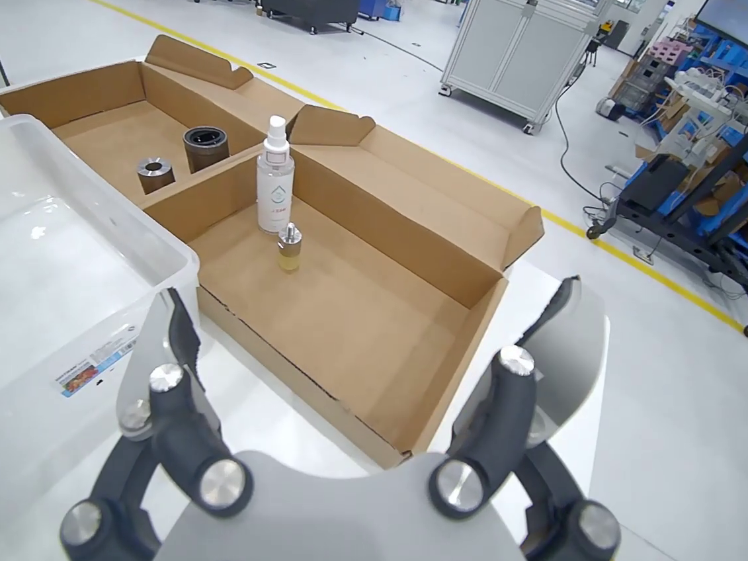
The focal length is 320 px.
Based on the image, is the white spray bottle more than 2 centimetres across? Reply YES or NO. YES
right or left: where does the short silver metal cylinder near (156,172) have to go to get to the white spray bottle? right
